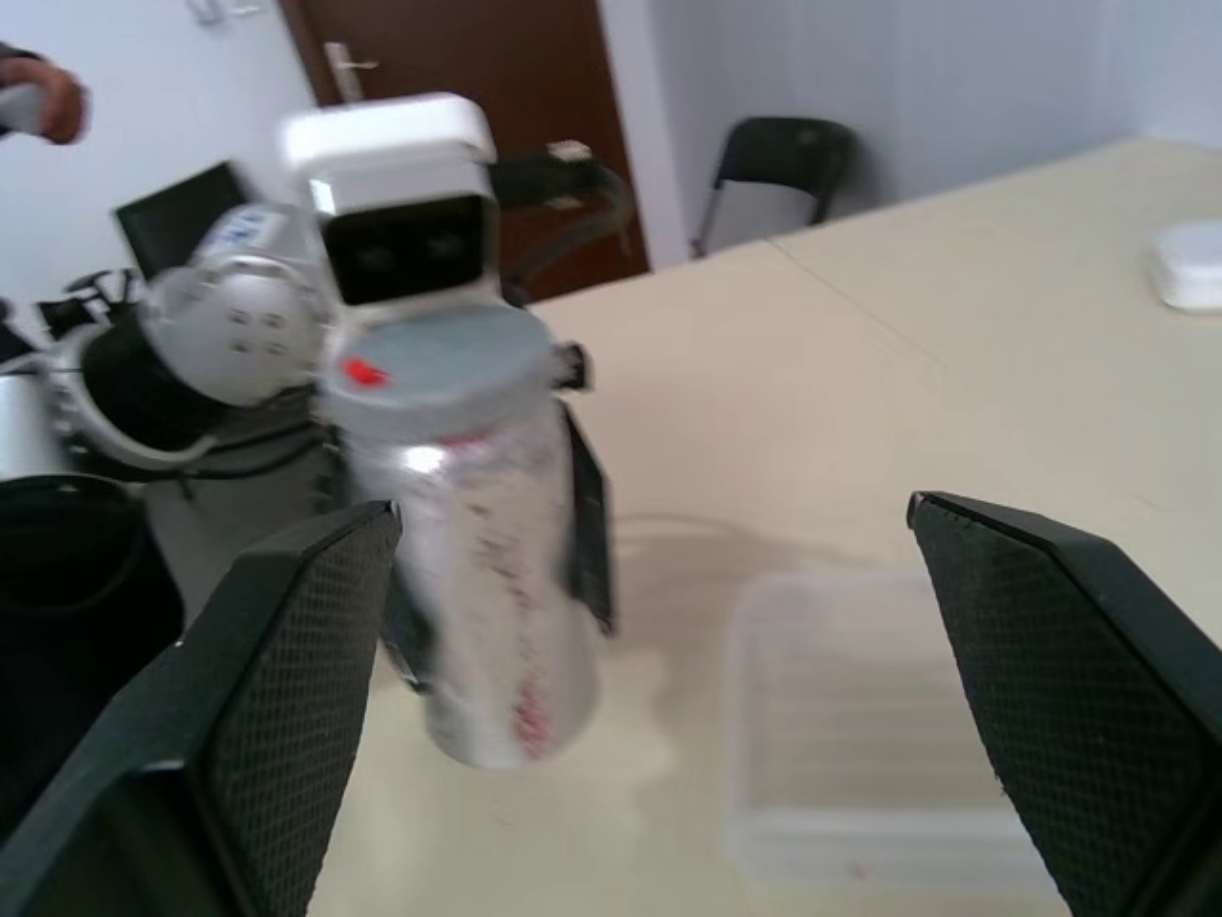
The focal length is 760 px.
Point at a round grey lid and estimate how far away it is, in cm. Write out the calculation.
Position in the image: (461, 371)
Edges: (327, 404), (551, 348)
Size in the image = √((551 - 327)² + (404 - 348)²) = 231 px
Real size ≈ 4.9 cm
Depth = focal length · real size / size in the image = 760 · 4.9 / 231 = 16.1 cm
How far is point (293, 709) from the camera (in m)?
0.07
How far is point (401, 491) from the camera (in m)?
0.16
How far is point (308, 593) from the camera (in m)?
0.07
